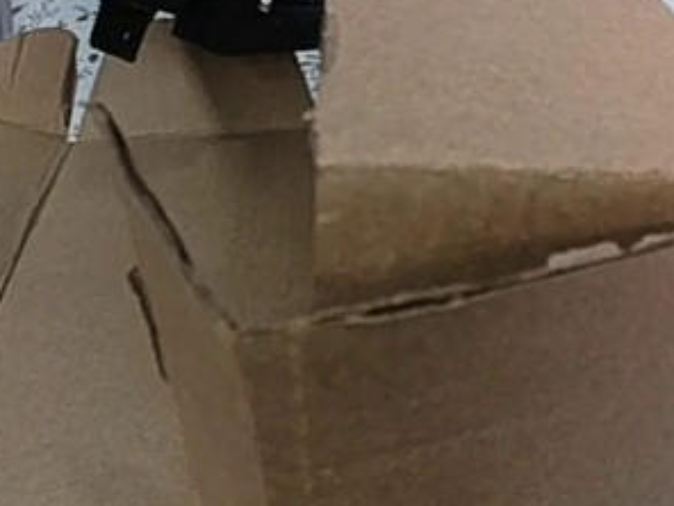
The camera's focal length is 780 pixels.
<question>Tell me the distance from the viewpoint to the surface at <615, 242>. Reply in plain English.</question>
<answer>Maybe 6.5 centimeters.</answer>
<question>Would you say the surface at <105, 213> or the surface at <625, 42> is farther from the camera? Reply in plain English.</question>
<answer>The surface at <105, 213>, I'd say.</answer>
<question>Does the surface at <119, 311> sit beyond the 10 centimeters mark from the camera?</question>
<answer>Yes</answer>
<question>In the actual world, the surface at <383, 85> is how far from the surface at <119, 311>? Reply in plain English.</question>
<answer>About 14.1 centimeters apart.</answer>
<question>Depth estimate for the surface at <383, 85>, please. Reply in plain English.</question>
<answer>Around 7.3 centimeters.</answer>
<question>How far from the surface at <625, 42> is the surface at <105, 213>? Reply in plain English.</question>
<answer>roughly 17.6 centimeters</answer>
